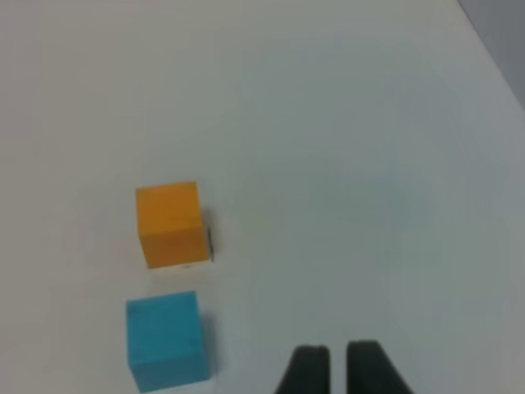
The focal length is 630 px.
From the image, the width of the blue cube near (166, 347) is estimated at 1.6 inches.
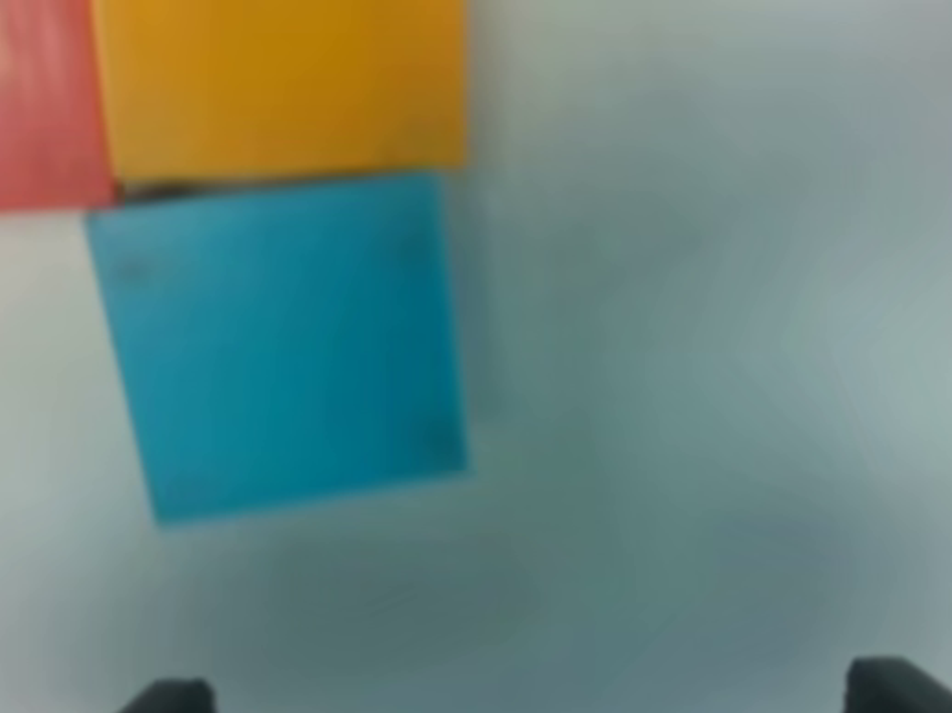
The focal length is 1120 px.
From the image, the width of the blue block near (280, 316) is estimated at 1.5 inches.
